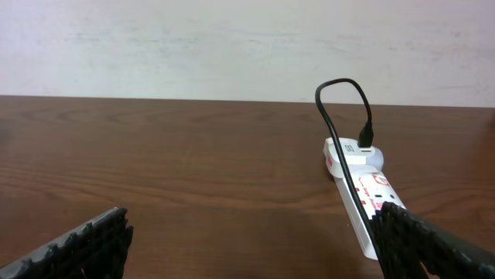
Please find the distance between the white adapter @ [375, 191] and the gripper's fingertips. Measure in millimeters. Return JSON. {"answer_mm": 271}
